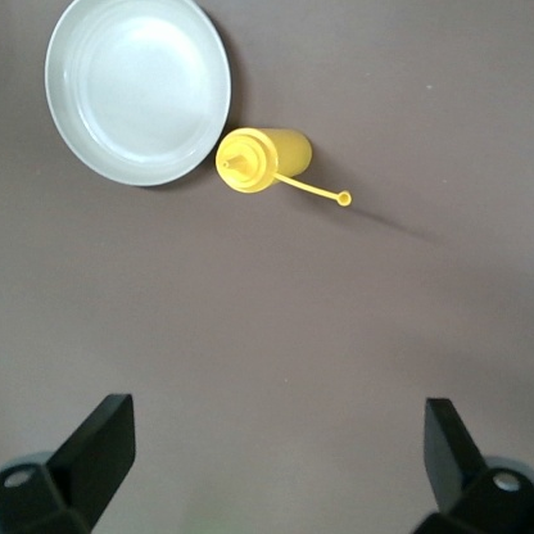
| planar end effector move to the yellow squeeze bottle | 2.9 centimeters to the left, 8.6 centimeters up. |
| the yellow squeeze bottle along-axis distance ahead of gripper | 20.0 centimeters. |
